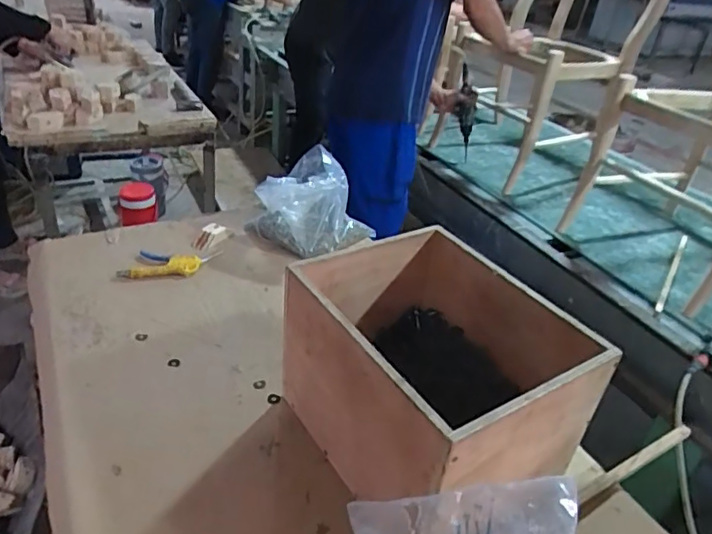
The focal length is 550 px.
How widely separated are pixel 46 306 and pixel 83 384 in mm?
231

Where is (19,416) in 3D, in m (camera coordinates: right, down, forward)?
(-1.040, 0.461, 1.681)

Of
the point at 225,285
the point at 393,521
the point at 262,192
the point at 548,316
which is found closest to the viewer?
the point at 393,521

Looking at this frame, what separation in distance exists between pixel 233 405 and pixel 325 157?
2.093ft

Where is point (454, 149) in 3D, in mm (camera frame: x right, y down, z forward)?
(378, -448, 2086)

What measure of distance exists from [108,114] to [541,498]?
6.280 ft

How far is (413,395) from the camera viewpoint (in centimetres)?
53.0

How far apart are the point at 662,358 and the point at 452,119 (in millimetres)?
1274

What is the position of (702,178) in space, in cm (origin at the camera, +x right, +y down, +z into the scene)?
(99.1, -25.4, 156.5)

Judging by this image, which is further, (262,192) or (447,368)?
(262,192)

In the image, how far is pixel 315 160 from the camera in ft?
4.191

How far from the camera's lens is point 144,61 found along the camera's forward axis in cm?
251.0

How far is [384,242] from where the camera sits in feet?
2.510

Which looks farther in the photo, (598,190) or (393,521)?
(598,190)

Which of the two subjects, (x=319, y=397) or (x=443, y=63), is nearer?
(x=319, y=397)

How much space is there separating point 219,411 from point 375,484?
279 millimetres

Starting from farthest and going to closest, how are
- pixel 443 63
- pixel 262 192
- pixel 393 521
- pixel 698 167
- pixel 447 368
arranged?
pixel 443 63 → pixel 698 167 → pixel 262 192 → pixel 447 368 → pixel 393 521

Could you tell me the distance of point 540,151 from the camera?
73.24 inches

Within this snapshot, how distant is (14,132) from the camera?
1.736m

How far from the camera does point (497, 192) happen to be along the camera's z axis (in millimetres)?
1754

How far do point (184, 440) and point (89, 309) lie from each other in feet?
1.193

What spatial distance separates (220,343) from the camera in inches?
36.03

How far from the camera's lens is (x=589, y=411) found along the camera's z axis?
65.4 cm
